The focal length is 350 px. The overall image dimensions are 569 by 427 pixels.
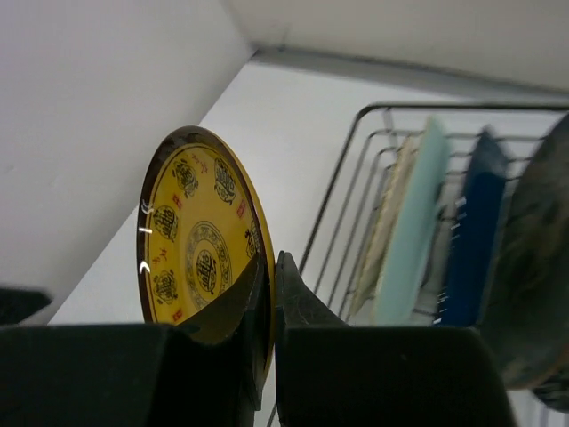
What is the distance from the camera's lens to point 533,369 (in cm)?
20.9

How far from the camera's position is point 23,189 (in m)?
0.538

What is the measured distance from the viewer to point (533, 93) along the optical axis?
1.452 ft

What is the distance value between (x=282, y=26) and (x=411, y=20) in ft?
0.809

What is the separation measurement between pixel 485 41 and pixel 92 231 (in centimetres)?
69.1

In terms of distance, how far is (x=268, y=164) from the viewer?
0.562m

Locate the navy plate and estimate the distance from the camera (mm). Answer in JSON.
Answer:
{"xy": [471, 231], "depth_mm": 253}

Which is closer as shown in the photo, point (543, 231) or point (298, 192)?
point (543, 231)

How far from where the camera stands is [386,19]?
494 millimetres

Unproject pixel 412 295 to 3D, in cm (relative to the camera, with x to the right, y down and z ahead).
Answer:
(9.6, 6.1, 26.8)

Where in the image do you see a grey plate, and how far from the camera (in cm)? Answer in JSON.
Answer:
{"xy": [533, 267], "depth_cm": 27.8}

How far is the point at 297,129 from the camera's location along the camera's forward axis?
1.879ft

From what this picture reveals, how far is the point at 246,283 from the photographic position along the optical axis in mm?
108

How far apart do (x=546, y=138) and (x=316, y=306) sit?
0.311 metres

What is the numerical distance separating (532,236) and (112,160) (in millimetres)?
625

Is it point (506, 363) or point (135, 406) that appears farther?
point (506, 363)

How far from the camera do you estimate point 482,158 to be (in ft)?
0.935

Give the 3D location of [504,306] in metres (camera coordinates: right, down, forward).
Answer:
(0.179, 0.074, 0.286)

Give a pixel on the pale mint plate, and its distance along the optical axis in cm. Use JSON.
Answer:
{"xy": [411, 222], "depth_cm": 27.2}

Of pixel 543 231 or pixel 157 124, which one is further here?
pixel 157 124
